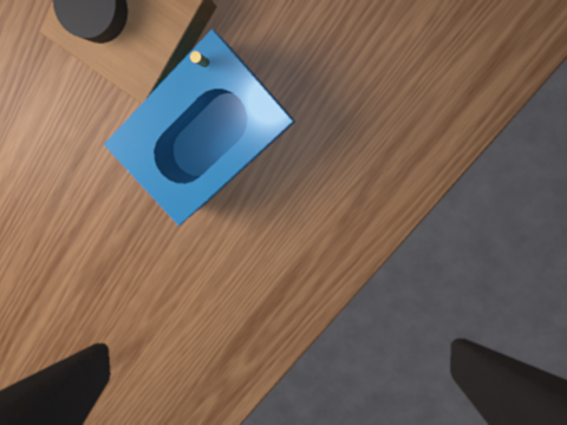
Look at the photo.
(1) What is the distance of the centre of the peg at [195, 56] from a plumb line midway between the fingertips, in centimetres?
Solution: 10.9
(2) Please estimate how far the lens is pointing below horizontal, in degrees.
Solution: 77
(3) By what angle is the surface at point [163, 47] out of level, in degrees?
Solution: 0
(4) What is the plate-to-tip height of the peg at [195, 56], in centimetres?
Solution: 1.6
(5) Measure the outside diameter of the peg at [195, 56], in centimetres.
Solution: 0.5
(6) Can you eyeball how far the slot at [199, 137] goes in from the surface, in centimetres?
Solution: 3.0
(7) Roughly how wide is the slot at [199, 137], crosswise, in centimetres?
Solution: 2.8
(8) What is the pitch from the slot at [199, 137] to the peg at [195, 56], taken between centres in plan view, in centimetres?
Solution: 3.4
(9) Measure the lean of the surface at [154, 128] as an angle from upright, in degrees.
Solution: 90
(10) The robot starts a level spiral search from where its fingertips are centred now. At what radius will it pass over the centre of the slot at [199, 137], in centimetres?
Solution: 8.0
